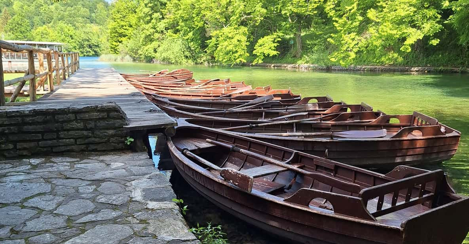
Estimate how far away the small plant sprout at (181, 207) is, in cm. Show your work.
Opposite edges: (174, 198), (185, 215)
Actual size: about 18.8 cm
Size in pixels = sqrt((185 - 174)^2 + (215 - 198)^2) = 20 px
Focal length: about 360 px
Depth = focal length * actual size / size in pixels = 360 * 18.8 / 20 = 338.4 cm
